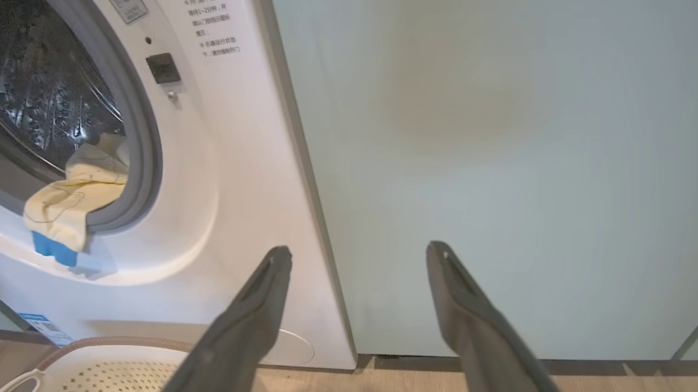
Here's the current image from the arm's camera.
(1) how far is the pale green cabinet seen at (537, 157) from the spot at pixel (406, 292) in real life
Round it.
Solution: 8 inches
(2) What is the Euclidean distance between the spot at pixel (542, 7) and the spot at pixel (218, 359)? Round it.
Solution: 10 inches
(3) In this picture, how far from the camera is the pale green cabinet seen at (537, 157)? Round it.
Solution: 10 inches
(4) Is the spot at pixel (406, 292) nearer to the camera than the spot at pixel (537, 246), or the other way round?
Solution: The spot at pixel (537, 246)
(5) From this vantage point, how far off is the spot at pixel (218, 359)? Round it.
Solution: 3 inches
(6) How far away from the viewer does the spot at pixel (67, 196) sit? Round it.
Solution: 17 inches
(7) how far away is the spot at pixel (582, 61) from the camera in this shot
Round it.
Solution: 8 inches
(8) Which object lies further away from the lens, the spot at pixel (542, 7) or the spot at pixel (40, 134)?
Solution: The spot at pixel (40, 134)
